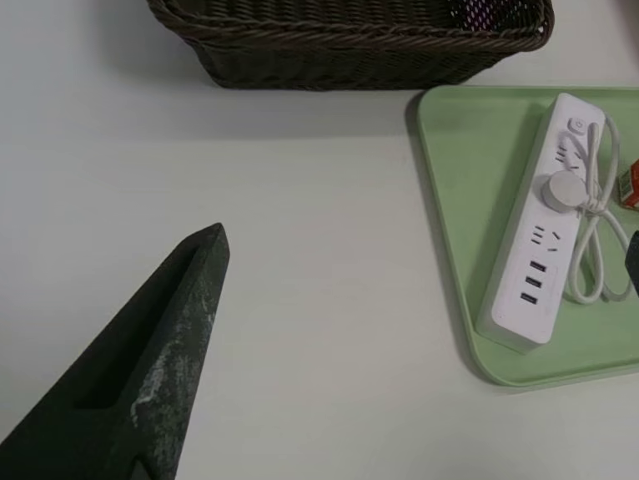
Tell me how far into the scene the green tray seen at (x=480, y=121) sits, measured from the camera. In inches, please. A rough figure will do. Approximately 19 in
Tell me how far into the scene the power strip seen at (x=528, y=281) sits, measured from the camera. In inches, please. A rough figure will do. Approximately 16 in
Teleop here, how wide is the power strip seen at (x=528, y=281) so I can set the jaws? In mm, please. Approximately 54 mm
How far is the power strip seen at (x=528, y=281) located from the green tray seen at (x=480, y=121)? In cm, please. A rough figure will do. Approximately 17 cm
